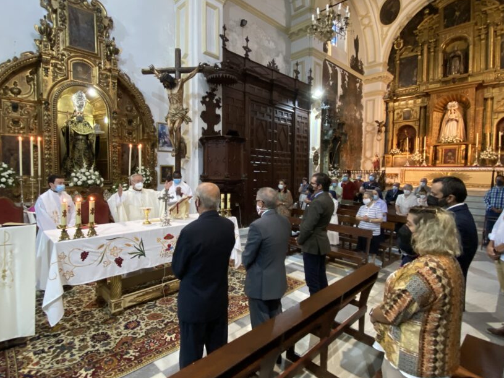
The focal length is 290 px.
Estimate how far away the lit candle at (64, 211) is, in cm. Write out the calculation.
Edge pixels: (64, 199), (63, 227)
Physical size ≈ 33.5 cm
Apparent size = √((64 - 63)² + (227 - 199)²) = 28 px
Distance = focal length · physical size / apparent size = 290 · 33.5 / 28 = 347.0 cm
